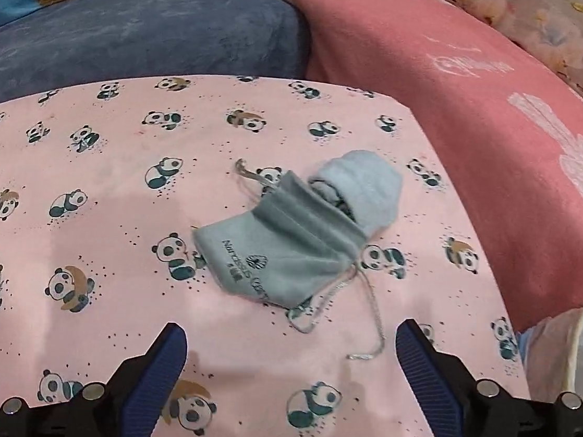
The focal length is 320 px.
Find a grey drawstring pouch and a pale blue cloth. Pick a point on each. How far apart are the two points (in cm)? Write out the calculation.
Grey drawstring pouch: at (279, 256), depth ≈ 19.3 cm
Pale blue cloth: at (362, 195), depth ≈ 20.1 cm
Difference across the image ≈ 6.5 cm
Depth difference = 20.1 - 19.3 = 0.8 cm
Straight-line distance = √(difference across the image² + depth difference²) = √(6.5² + 0.8²) = 6.5 cm
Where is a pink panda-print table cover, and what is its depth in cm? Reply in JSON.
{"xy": [24, 272], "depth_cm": 16.1}
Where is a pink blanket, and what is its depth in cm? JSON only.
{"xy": [494, 106], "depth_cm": 31.9}
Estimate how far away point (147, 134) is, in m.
0.240
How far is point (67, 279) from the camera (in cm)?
16.7
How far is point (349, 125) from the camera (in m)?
0.295
